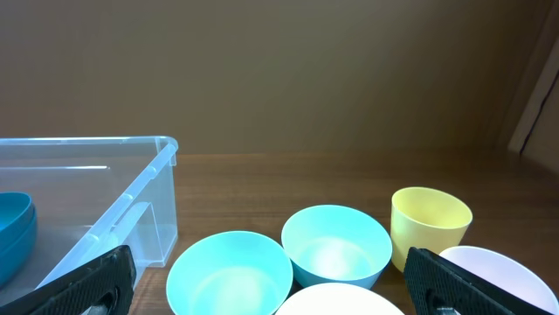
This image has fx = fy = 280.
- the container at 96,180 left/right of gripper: Left.
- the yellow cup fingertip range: 0.31 m.
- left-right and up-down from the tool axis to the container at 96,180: 0.23 m to the left and 0.10 m down.
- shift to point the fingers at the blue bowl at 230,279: 0.05 m to the left and 0.19 m down.
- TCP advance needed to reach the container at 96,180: 0.24 m.
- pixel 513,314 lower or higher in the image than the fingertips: Lower.
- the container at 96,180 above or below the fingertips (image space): Above.
